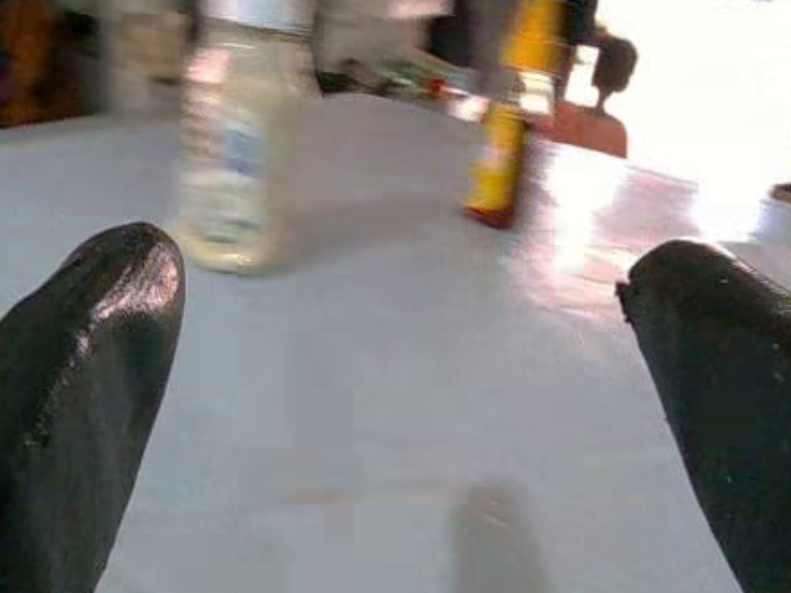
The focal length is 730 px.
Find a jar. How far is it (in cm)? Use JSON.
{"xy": [231, 119], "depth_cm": 33.8}
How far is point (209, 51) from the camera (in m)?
0.338
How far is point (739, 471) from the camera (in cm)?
7.9
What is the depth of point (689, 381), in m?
0.088
